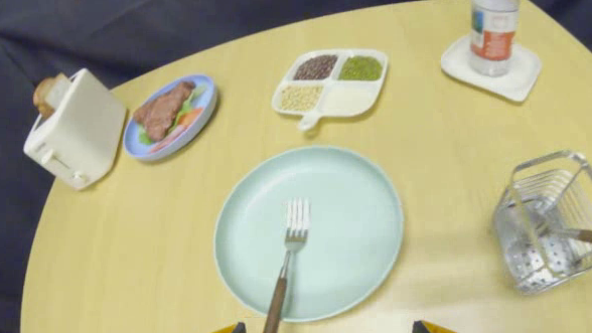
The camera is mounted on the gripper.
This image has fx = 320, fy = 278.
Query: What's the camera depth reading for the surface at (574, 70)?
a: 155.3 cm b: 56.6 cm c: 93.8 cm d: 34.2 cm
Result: d
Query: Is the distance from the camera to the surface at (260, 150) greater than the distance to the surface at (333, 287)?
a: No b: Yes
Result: b
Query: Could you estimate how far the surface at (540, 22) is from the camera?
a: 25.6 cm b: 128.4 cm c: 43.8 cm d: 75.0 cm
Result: c
